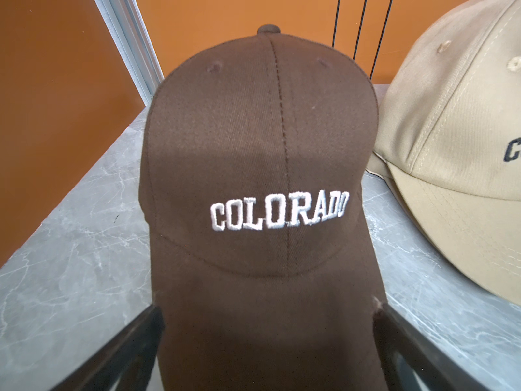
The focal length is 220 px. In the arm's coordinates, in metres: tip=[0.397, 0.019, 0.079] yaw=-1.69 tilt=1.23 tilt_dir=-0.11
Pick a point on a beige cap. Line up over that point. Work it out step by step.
Beige cap: at (483, 139)
Going straight down, the gripper lands at: (273, 348)
Gap right in the image ~ 0.161 m
Gap up in the image ~ 0.108 m
Image right, in the arm's axes = (cos(yaw), sin(yaw)) = (cos(-1.69), sin(-1.69)) = (-0.119, -0.993)
Image up, in the arm's axes = (-sin(yaw), cos(yaw)) = (0.993, -0.119)
Move = gap right * image right + gap up * image up = 0.161 * (-0.119, -0.993) + 0.108 * (0.993, -0.119) = (0.088, -0.173) m
Target = tip + move = (0.397, 0.019) + (0.088, -0.173) = (0.485, -0.154) m
Length of the move = sqrt(0.088**2 + (-0.173)**2) = 0.194 m
Lined up before the move (within 0.02 m)? 0.194 >= 0.02, so no
